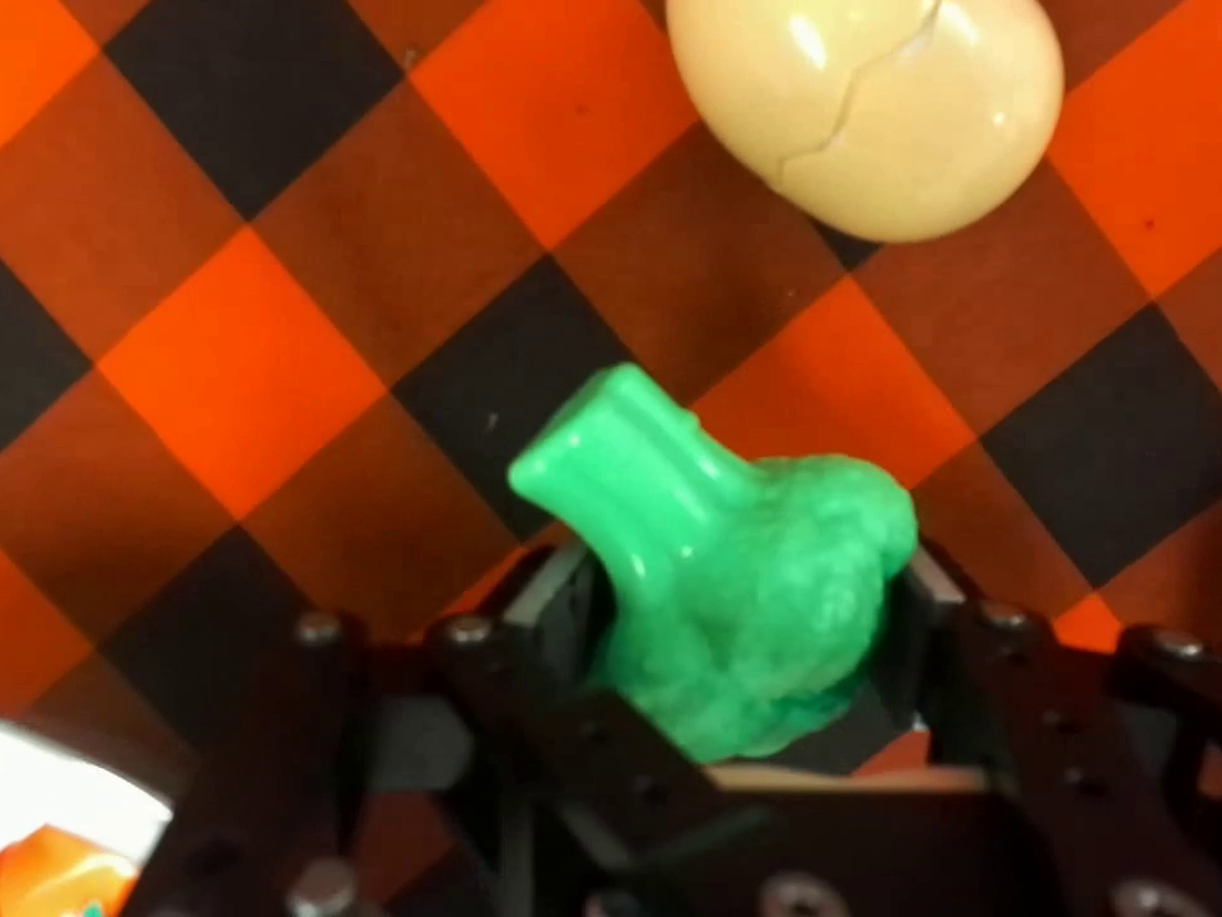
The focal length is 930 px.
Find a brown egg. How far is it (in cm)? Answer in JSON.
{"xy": [876, 115], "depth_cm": 13.5}
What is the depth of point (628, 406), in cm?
14.4
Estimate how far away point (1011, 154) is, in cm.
13.9
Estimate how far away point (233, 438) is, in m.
0.187
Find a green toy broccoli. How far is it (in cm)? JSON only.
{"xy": [736, 572], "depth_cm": 14.2}
